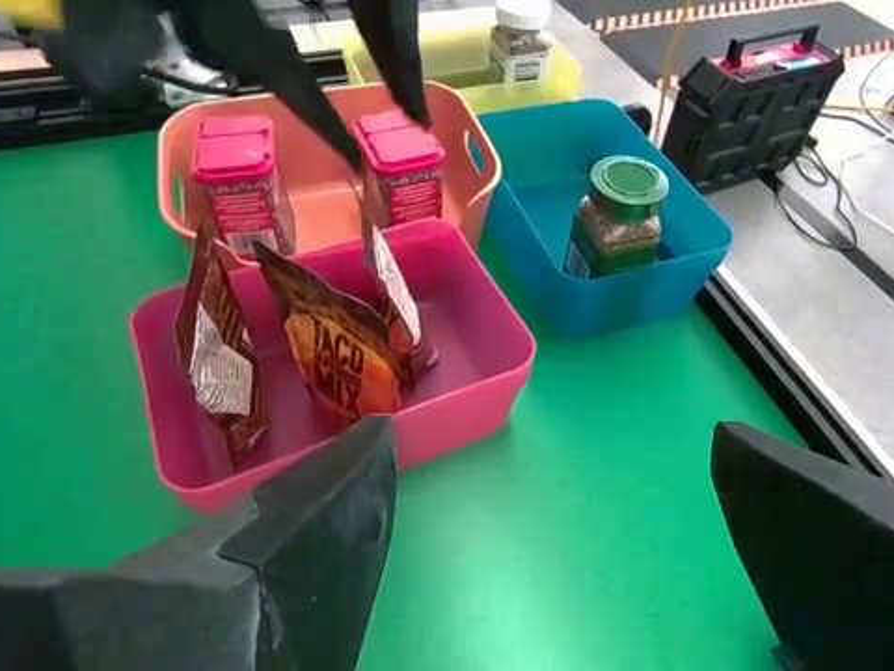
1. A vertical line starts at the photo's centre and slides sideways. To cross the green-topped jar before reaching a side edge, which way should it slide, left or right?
Right
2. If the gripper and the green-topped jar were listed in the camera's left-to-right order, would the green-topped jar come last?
Yes
